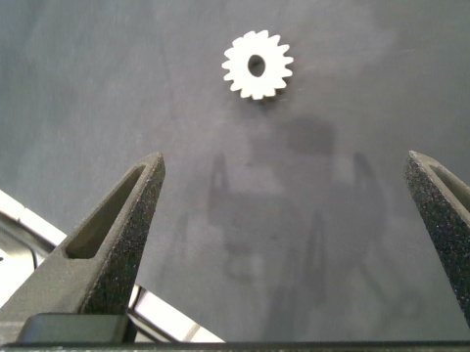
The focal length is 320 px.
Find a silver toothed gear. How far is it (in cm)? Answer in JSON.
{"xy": [254, 45], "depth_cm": 20.5}
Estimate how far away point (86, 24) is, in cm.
23.7
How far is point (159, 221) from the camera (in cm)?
25.5
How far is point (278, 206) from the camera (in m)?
0.240
